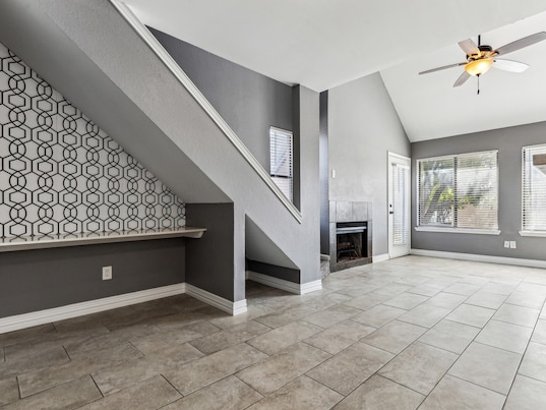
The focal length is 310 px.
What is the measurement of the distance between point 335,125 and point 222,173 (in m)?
2.72

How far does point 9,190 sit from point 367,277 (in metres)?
3.98

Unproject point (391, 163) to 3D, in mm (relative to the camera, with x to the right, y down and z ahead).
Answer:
(2352, -818, 5972)

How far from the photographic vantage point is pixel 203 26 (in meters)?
2.60

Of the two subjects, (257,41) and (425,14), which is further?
(257,41)

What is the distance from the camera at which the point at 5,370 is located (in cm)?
195

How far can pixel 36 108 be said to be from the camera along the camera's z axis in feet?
8.59

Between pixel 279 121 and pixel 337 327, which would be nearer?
pixel 337 327

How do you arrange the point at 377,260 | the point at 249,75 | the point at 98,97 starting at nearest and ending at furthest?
the point at 98,97, the point at 249,75, the point at 377,260

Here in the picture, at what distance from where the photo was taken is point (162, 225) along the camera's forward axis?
11.1 ft

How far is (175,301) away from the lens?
323 centimetres

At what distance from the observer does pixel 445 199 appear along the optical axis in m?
5.97

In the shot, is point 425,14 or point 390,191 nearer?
point 425,14

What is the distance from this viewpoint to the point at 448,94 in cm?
517

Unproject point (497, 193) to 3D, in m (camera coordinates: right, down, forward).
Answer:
(4.02, -0.20, 5.31)

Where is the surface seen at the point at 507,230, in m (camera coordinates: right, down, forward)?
(4.12, 0.45, 5.19)

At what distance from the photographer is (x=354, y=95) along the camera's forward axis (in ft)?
17.0

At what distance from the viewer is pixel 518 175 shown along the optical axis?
16.7 feet

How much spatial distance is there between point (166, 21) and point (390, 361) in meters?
3.04

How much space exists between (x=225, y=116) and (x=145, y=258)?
5.73 ft

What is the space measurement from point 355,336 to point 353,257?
9.56 ft

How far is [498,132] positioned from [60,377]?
22.0 ft

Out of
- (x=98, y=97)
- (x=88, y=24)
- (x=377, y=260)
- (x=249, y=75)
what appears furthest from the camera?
(x=377, y=260)
